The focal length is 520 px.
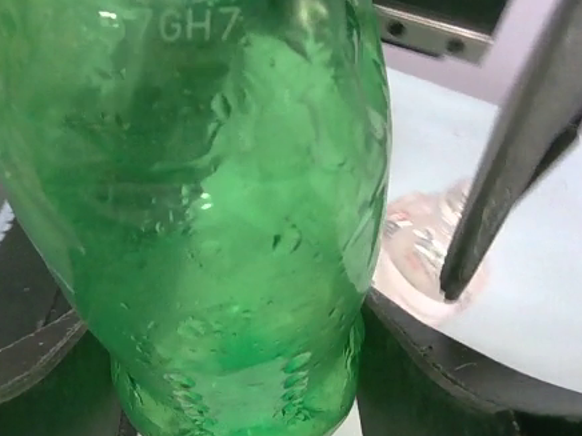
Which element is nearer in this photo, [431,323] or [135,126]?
[135,126]

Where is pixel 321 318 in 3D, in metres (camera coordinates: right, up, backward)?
(0.005, -0.016, -0.086)

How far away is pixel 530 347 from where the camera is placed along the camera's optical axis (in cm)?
55.6

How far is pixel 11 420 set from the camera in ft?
0.221

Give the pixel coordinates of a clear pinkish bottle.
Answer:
[414,254]

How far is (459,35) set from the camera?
0.173 metres

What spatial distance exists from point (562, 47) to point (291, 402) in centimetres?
9.2

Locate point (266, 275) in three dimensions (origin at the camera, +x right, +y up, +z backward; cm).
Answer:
(-0.4, -0.8, -7.3)

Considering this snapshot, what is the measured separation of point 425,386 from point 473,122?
74.9 cm

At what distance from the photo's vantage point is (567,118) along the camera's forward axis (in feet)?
0.389

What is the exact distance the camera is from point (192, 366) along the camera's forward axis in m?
0.080

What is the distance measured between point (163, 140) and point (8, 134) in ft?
0.067

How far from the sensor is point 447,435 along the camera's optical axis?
0.077m

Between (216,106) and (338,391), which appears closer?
(216,106)

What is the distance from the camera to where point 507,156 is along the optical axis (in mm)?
119

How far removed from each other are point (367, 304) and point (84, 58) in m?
0.088

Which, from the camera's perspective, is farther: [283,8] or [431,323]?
[431,323]

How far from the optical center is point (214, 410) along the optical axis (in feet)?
0.301
